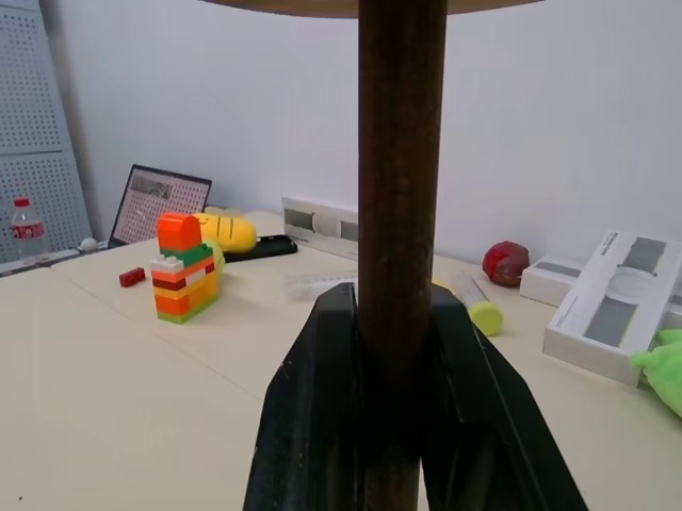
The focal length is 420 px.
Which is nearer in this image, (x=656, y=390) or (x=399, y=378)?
(x=399, y=378)

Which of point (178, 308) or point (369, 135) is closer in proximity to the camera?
point (369, 135)

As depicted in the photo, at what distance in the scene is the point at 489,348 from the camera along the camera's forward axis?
6.9cm

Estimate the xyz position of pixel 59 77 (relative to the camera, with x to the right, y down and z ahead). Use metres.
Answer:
(-0.815, -0.526, 1.226)

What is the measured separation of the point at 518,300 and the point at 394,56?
1.684 ft

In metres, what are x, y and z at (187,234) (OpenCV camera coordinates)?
(-0.155, -0.021, 0.440)

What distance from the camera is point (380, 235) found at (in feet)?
0.22

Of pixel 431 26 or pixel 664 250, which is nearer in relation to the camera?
pixel 431 26

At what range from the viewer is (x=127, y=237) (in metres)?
1.09

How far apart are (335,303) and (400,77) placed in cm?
4.1

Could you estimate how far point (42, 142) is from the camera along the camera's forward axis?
3.788 feet

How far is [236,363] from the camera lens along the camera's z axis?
15.29 inches

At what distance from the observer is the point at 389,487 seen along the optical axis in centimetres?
7.5

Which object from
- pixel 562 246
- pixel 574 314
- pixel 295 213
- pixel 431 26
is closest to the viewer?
pixel 431 26

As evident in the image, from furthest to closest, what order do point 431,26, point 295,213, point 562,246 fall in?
point 295,213 > point 562,246 > point 431,26

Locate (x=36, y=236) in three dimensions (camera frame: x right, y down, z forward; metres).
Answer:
(-0.725, -0.044, 1.011)

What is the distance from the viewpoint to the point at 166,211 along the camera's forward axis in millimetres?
1001

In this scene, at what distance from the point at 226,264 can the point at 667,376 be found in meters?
0.52

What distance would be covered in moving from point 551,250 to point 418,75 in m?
0.58

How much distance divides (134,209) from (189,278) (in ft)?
2.44

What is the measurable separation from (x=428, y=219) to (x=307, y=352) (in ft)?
0.09

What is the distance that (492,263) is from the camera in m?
0.55

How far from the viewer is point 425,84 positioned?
62 mm
